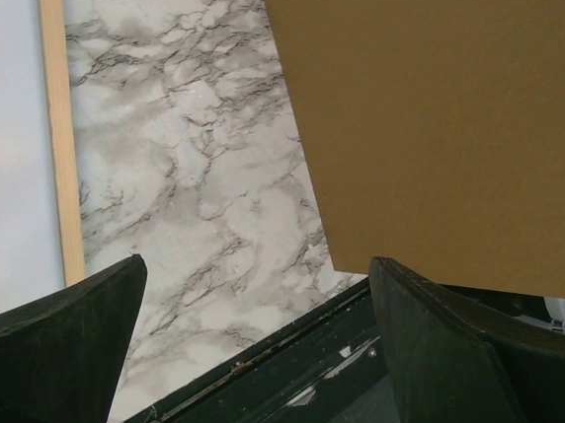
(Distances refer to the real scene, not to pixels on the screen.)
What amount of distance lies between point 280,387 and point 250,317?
9.9cm

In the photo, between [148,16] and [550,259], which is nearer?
[550,259]

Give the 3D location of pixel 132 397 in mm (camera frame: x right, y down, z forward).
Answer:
(-140, 174, 353)

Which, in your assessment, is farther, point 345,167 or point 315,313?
point 315,313

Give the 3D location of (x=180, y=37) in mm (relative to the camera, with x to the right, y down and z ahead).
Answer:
(-93, -158, 351)

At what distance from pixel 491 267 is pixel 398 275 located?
23.1cm

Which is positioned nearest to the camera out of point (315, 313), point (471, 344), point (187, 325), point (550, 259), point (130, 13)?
point (471, 344)

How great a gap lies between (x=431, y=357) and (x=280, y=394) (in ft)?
1.276

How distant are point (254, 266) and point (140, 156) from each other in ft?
0.522

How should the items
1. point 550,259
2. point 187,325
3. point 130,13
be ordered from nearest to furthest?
point 550,259
point 130,13
point 187,325

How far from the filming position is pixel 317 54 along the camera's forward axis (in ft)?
1.173

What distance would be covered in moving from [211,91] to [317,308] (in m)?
0.268

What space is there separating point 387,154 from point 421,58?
85 millimetres

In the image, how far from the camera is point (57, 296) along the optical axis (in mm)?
100

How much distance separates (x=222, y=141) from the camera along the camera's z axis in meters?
0.379

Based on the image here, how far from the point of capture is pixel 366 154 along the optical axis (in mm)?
359

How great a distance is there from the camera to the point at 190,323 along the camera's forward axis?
37.6 centimetres

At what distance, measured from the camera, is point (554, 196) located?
0.829ft

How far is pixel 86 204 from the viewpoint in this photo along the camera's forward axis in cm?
32.1

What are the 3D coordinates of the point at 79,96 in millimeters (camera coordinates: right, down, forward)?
(-166, -94, 313)

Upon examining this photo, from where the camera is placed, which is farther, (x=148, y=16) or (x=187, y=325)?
(x=187, y=325)

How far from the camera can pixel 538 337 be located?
0.239 ft

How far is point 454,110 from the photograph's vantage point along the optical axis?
0.278 m
